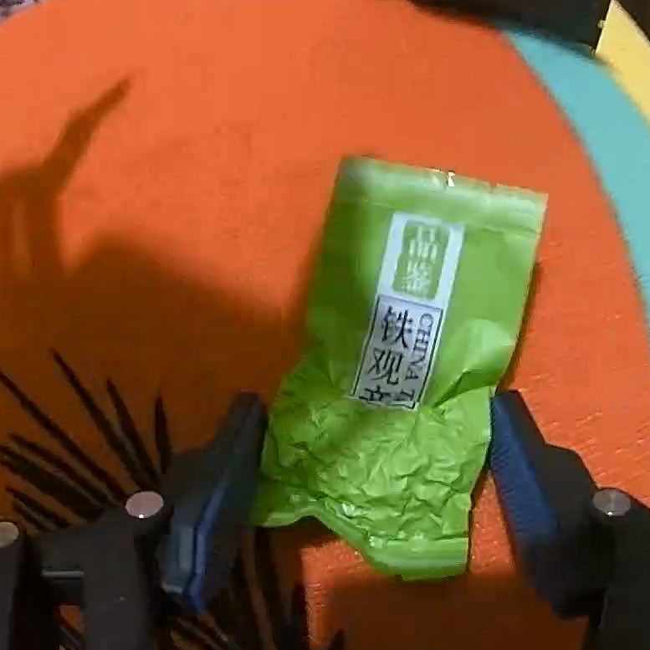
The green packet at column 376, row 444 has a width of 5 centimeters.
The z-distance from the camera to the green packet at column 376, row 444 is 12 centimeters.
